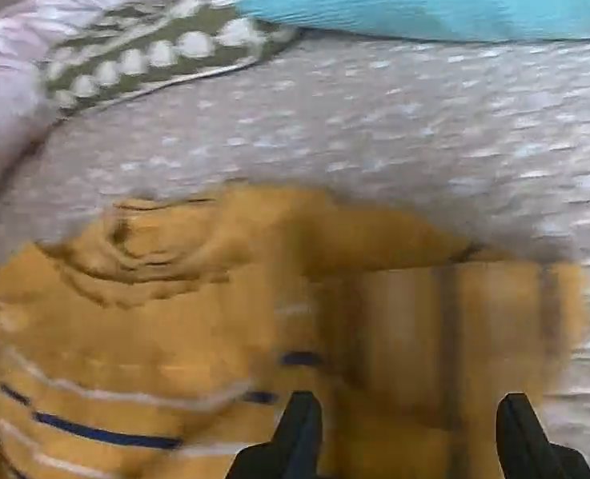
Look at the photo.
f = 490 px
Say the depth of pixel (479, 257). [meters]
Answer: 0.217 m
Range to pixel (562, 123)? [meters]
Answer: 0.270 m
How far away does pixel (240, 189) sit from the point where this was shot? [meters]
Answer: 0.302 m
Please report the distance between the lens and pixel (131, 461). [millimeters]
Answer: 190 mm
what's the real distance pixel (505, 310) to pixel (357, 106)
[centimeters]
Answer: 23.1 cm
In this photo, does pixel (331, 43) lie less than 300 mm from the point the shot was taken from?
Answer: No
